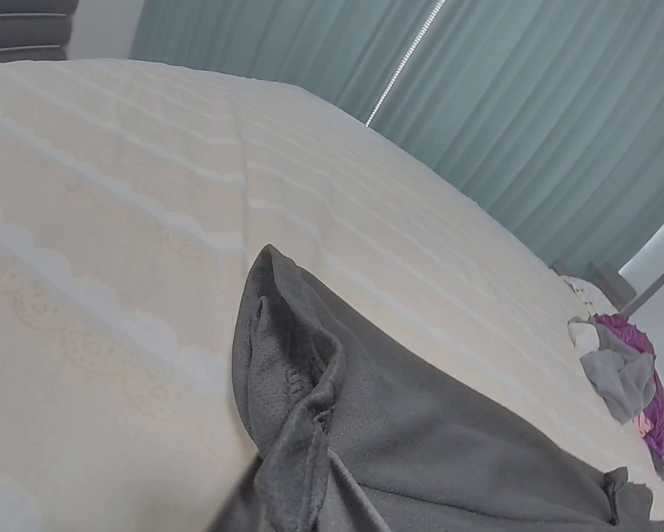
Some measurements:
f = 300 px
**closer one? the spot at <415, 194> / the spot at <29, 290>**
spot at <29, 290>

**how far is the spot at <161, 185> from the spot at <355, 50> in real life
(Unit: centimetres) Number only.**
156.4

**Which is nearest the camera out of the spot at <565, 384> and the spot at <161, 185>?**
spot at <161, 185>

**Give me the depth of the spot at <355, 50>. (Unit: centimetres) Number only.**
134.8

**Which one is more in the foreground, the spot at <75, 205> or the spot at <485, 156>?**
spot at <75, 205>

